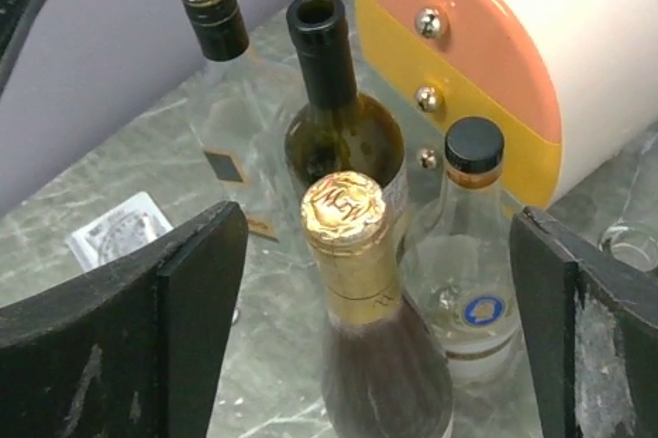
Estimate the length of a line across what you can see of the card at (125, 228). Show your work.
True size ≈ 8.2 cm
Edge pixels: (77, 258), (158, 209)
Size in the image = √((158 - 77)² + (258 - 209)²) = 95 px
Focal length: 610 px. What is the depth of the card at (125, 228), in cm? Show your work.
Depth = focal length × true size / size in the image = 610 × 8.2 / 95 = 52.7 cm
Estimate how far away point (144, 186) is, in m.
0.597
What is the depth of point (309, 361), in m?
0.485
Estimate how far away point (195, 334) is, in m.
0.114
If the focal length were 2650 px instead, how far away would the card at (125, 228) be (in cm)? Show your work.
Depth = focal length × true size / size in the image = 2650 × 8.2 / 95 = 228.7 cm
